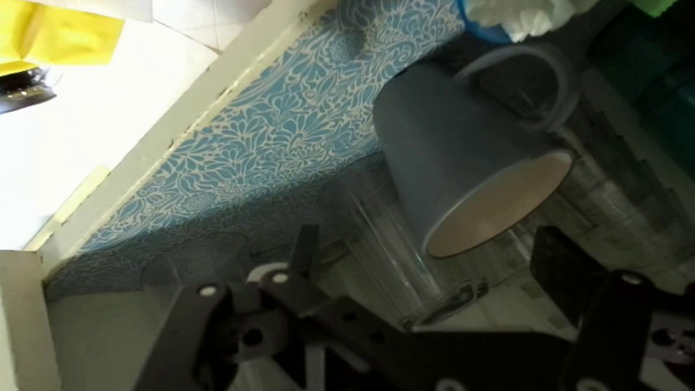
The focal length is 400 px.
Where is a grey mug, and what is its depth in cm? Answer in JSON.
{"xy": [450, 146], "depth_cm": 20.3}
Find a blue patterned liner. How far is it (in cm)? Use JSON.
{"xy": [282, 130], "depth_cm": 24.1}
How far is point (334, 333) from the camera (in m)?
0.09
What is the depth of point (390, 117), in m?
0.25
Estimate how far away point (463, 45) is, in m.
0.26
